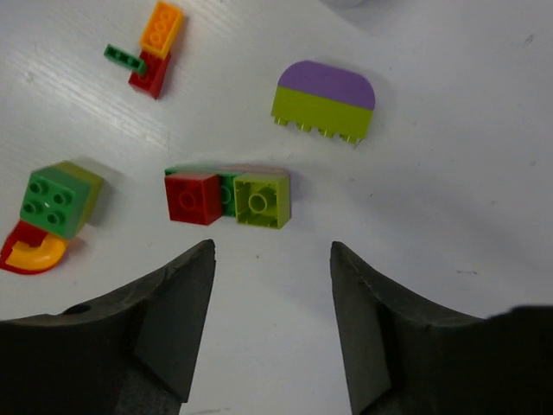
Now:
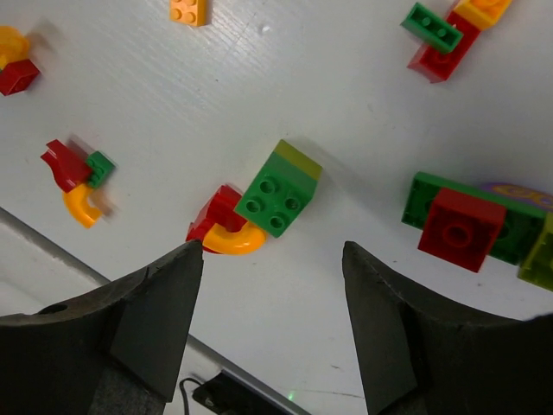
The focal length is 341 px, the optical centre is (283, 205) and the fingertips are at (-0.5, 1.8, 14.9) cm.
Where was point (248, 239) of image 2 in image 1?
[49, 252]
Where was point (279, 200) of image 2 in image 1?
[49, 198]
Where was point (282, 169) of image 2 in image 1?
[51, 174]
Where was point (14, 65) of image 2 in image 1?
out of view
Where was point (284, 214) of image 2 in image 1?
[58, 211]
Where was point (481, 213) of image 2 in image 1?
[191, 178]
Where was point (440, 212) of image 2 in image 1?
[170, 185]
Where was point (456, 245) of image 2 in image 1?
[190, 208]
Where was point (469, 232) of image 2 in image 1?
[192, 195]
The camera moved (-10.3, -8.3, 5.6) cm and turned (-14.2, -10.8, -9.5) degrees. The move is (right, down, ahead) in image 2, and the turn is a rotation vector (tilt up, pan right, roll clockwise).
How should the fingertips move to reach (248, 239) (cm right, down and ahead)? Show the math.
Match in image 1: (49, 252)
Lens distortion: small
With the camera's turn undone = (49, 252) rotated by (14.2, 10.8, 9.5) degrees = (135, 136)
Parallax in x = 135 - 248 = -113 px
Pixels from centre = 135 - 283 = -148 px
Depth = (focal length · move right - pixels from centre · move ahead) / parallax = (341 · (-10.3) - (-148) · 5.6) / (-113) = (-3512.3 - (-828.8)) / (-113) = -2683.5 / (-113) = 23.7 cm
Right of the camera = (x - centre x) · depth / focal length = (248 - 283) · 23.7 / 341 = -2.4 cm
Down from the camera = (y - centre y) · depth / focal length = (239 - 205) · 23.7 / 341 = 2.4 cm
From the fingertips = (right, down, depth) - fingertips = (-2.4, 2.4, 23.7) - (-0.5, 1.8, 14.9) = (-1.9, 0.6, 8.8) cm
Between the fingers? no
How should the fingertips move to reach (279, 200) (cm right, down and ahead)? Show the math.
Match in image 1: (49, 198)
Lens distortion: small
With the camera's turn undone = (49, 198) rotated by (14.2, 10.8, 9.5) degrees = (136, 85)
Parallax in x = 136 - 279 = -143 px
Pixels from centre = 136 - 283 = -147 px
Depth = (focal length · move right - pixels from centre · move ahead) / parallax = (341 · (-10.3) - (-147) · 5.6) / (-143) = (-3512.3 - (-823.2)) / (-143) = -2689.1 / (-143) = 18.8 cm
Right of the camera = (x - centre x) · depth / focal length = (279 - 283) · 18.8 / 341 = -0.2 cm
Down from the camera = (y - centre y) · depth / focal length = (200 - 205) · 18.8 / 341 = -0.3 cm
From the fingertips = (right, down, depth) - fingertips = (-0.2, -0.3, 18.8) - (-0.5, 1.8, 14.9) = (0.3, -2.1, 3.9) cm
Between the fingers? no
